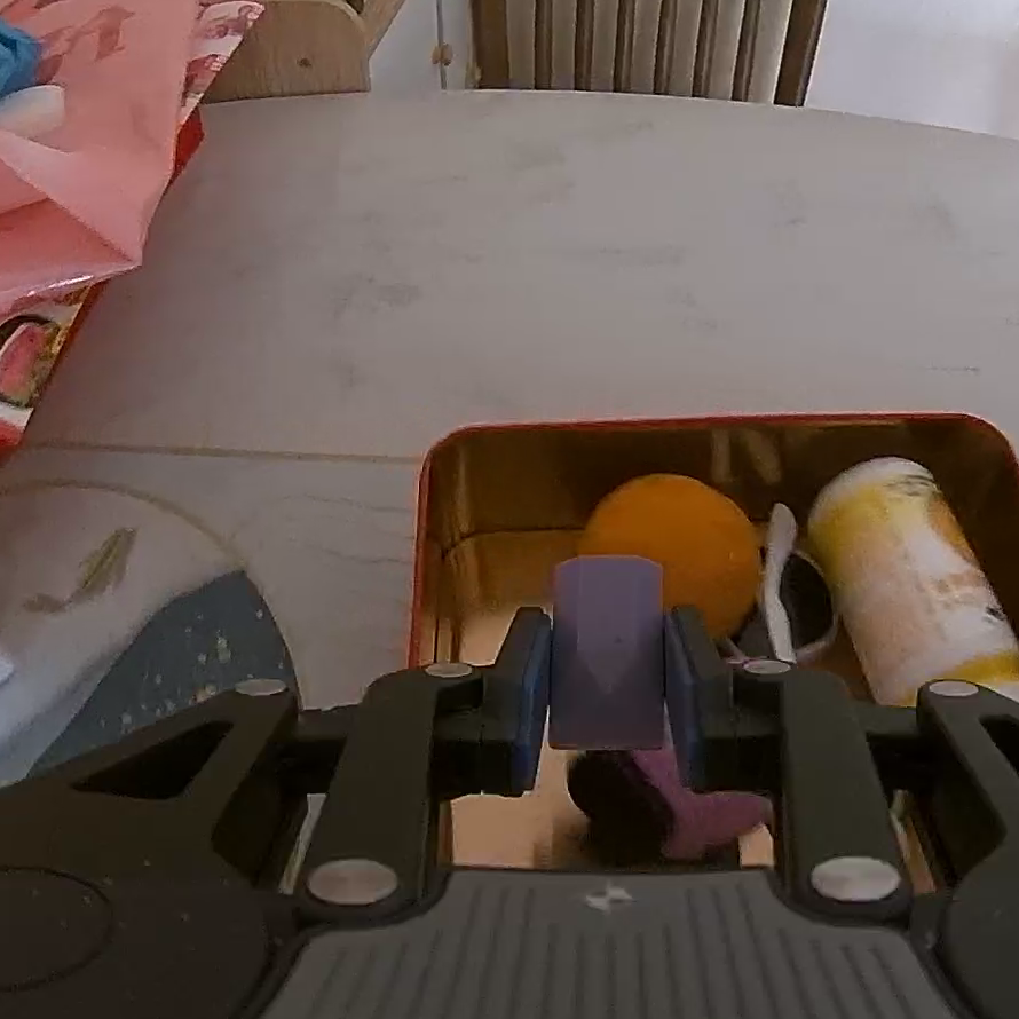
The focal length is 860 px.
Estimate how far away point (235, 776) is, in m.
0.074
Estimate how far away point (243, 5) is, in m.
0.368
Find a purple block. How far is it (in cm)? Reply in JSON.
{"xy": [610, 599], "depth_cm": 14.9}
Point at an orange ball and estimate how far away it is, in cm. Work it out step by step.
Position in the image: (673, 521)
Endpoints: (607, 496), (757, 591)
Size in the image = sqrt((757 - 607)**2 + (591 - 496)**2) = 178 px
Actual size ~ 5.0 cm
Distance from the camera = focal length * actual size / size in the image = 860 * 5.0 / 178 = 24.2 cm
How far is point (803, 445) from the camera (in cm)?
26.1
